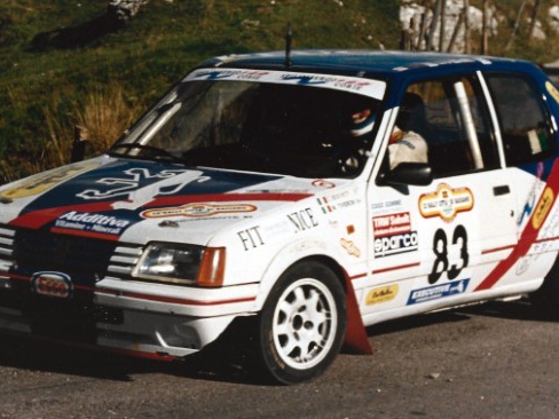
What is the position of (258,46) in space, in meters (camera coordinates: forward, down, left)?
(29.08, -3.19, 0.41)

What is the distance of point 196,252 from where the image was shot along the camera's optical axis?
6.99 metres

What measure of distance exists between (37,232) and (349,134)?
1.87m

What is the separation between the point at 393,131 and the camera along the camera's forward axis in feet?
27.1

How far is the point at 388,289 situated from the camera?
26.3 feet

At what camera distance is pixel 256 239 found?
710 cm

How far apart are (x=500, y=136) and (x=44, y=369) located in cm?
308

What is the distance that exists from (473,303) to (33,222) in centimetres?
283

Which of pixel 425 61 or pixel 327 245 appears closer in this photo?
pixel 327 245

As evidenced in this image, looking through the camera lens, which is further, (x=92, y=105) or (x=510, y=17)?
(x=510, y=17)

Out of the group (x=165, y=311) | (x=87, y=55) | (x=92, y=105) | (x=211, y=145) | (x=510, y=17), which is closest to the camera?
(x=165, y=311)

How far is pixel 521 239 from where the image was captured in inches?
351

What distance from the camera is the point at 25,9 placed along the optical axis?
34770mm

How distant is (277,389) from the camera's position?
7.40m

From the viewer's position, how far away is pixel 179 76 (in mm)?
23310

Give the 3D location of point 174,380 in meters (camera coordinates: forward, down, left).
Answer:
(7.51, 0.87, 0.53)

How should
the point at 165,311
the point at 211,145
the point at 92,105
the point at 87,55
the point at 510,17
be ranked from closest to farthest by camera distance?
the point at 165,311 → the point at 211,145 → the point at 92,105 → the point at 87,55 → the point at 510,17

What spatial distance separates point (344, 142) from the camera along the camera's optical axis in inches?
320

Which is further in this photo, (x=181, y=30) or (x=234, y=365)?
(x=181, y=30)

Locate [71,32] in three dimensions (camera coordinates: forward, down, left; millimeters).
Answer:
(31882, -3799, 4462)

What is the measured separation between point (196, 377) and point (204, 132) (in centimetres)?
165

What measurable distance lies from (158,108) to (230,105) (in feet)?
1.64

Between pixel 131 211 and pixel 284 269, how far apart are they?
0.81 m
